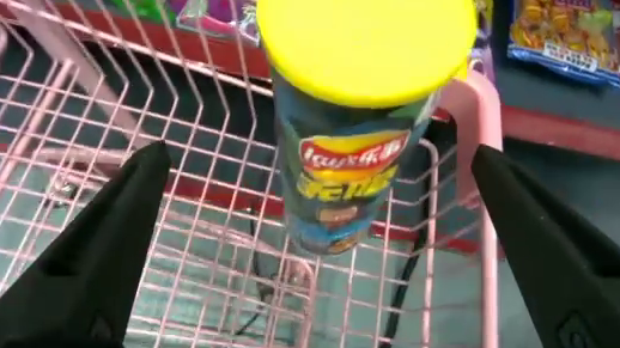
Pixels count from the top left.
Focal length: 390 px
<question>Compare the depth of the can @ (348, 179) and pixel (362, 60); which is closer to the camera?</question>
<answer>Pixel (362, 60).</answer>
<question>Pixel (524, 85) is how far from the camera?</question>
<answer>524 millimetres.</answer>
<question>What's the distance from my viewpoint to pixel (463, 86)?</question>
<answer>237 millimetres.</answer>
